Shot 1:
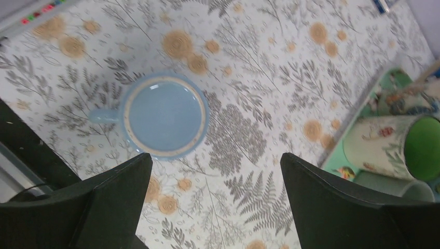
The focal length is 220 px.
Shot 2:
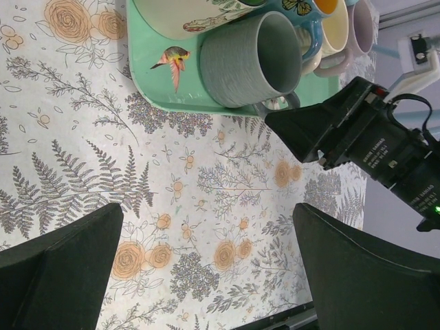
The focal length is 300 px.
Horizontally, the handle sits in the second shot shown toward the right.
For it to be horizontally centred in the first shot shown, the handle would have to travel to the right.
